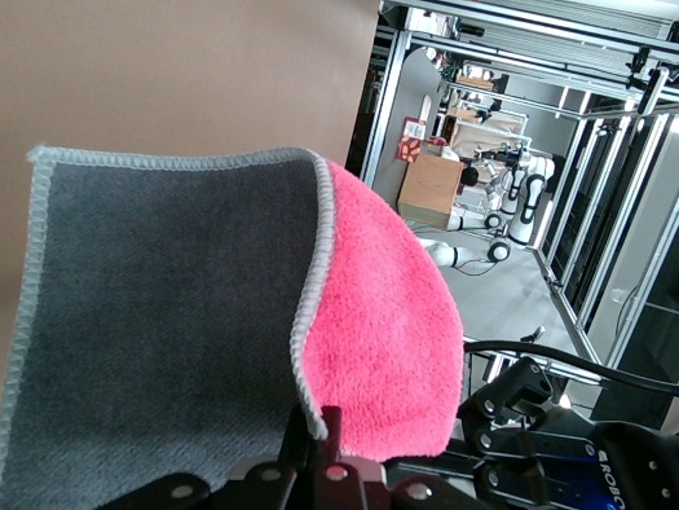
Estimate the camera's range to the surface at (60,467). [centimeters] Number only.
18
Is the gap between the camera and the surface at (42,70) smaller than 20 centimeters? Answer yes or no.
No.
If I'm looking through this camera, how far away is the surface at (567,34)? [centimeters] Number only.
116
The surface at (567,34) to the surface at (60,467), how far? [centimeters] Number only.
131
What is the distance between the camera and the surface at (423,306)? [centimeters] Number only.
19
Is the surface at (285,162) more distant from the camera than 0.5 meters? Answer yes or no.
No.
